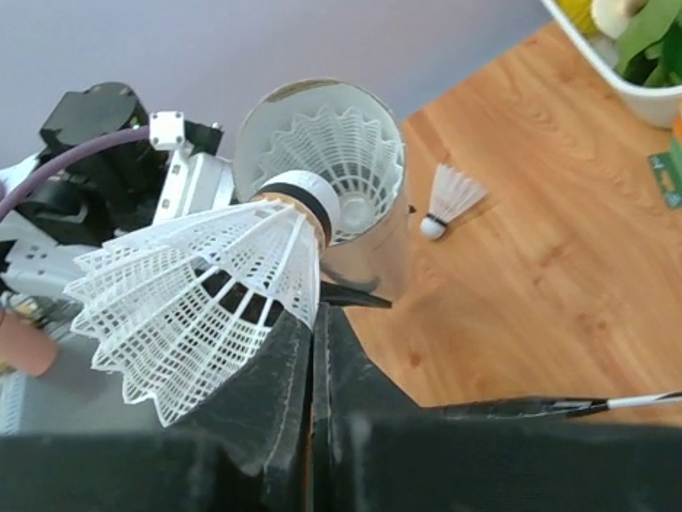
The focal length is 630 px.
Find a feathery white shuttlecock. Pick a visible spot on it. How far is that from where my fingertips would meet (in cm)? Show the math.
Where the fingertips would meet: at (289, 316), depth ≈ 14.9 cm
Feathery white shuttlecock: at (459, 193), depth ≈ 67.7 cm
Ahead = object depth - fingertip depth = 67.7 - 14.9 = 52.8 cm
Right of the fingertips ≈ 16.3 cm
Down from the fingertips ≈ -6.9 cm
Total distance = √(ahead² + right² + down²) = √(52.8² + 16.3² + (-6.9)²) = 55.7 cm
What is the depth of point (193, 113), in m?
0.847
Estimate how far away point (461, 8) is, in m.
0.834
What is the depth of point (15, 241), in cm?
61.8
